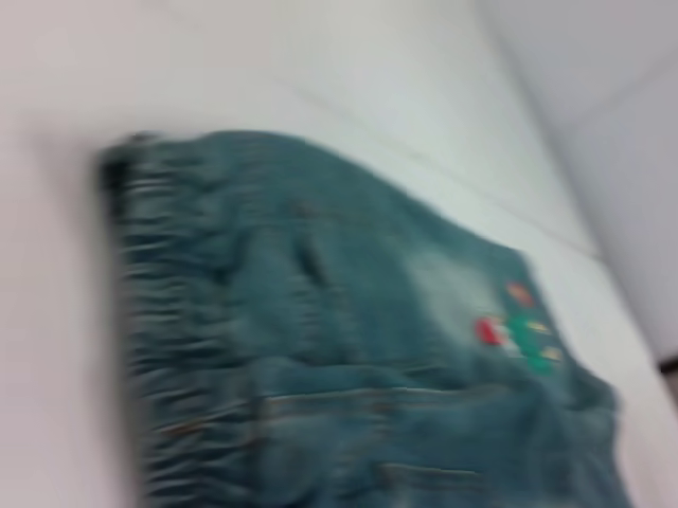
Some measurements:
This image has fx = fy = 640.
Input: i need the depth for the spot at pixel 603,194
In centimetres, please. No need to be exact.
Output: about 100 centimetres
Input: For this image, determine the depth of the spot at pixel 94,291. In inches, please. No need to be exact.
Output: about 11 inches
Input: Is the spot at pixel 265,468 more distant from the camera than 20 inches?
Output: no
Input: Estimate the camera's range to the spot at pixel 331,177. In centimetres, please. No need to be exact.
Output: about 45 centimetres
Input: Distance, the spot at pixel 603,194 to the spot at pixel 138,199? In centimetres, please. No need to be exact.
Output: about 87 centimetres
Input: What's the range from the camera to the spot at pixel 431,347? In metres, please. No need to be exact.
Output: about 0.46 metres
